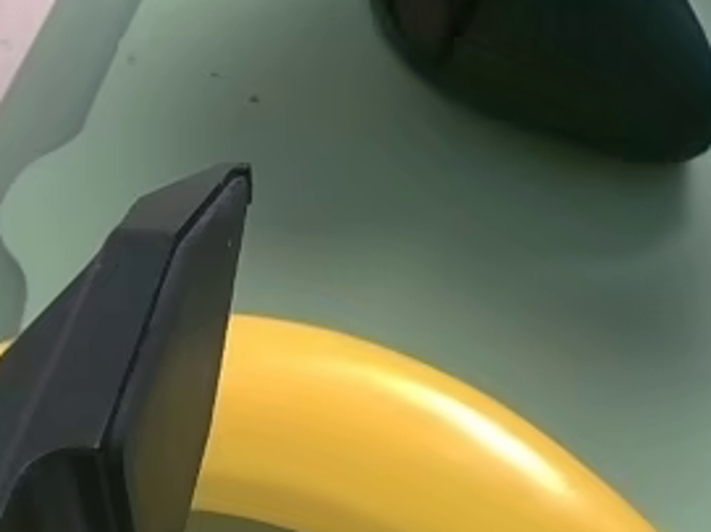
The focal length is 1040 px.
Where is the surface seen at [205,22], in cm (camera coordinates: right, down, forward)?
(-4.0, -6.6, 28.1)

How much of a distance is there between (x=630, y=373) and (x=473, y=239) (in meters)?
0.05

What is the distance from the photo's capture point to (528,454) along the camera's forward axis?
0.17 m

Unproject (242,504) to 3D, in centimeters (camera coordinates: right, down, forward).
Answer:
(-1.9, 4.0, 18.4)

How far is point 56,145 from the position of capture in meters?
0.26

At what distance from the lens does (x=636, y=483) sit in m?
0.21

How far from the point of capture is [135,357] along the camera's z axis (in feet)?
0.30

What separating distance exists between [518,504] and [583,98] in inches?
4.04

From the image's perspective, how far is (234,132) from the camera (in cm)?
26.0

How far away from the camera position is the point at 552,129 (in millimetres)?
244

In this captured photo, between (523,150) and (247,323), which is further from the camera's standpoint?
(523,150)

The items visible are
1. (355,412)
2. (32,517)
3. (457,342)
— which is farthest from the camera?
(457,342)

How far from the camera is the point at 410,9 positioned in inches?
9.04

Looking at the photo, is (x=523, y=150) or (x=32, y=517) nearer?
(x=32, y=517)

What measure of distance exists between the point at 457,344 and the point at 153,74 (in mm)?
109

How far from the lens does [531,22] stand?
226 millimetres

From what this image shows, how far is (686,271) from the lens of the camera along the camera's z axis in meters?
0.23

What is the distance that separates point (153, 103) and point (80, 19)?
3.8cm

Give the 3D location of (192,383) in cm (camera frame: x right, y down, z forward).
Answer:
(-1.6, 1.2, 10.7)

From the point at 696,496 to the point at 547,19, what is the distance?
10.6 cm

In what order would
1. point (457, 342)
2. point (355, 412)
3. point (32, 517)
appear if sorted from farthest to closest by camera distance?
point (457, 342) → point (355, 412) → point (32, 517)

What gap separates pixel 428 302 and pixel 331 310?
22 millimetres

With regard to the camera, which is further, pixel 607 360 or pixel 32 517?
pixel 607 360
